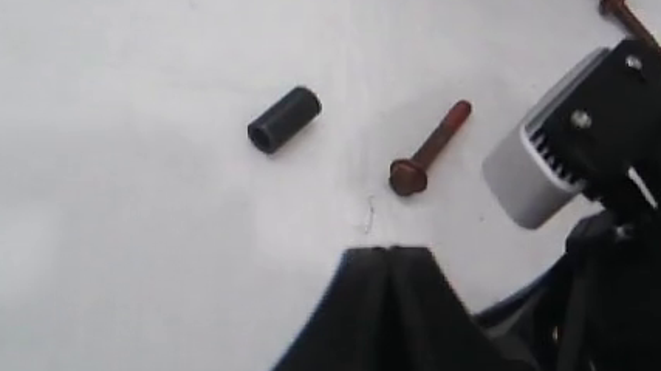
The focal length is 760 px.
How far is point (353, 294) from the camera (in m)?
0.10
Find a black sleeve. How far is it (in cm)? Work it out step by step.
Position in the image: (287, 118)
Edge pixels: (255, 144), (315, 94)
Size in the image = √((315 − 255)² + (144 − 94)²) = 78 px
True size ≈ 3.7 cm
Distance from the camera = focal length × true size / size in the image = 760 × 3.7 / 78 = 36.1 cm
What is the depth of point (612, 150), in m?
0.20
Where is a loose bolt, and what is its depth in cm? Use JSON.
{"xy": [432, 149], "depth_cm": 38.5}
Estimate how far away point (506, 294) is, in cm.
37.2
